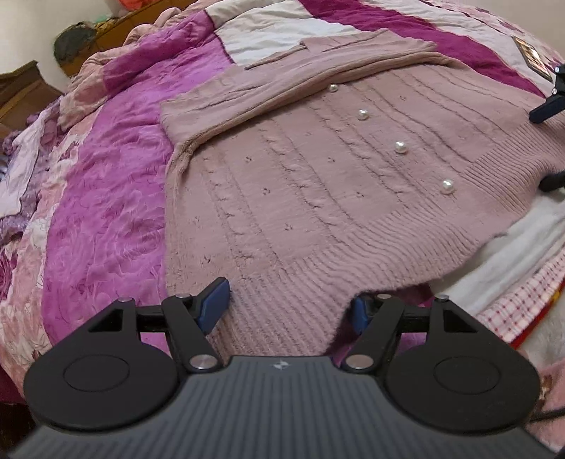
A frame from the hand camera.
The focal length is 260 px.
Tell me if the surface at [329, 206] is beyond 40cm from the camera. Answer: No.
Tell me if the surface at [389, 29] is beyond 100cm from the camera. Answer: No.
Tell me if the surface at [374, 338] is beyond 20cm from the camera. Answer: No.
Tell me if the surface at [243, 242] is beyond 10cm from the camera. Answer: Yes.
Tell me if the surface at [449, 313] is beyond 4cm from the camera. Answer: Yes.
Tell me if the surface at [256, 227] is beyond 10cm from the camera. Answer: Yes.
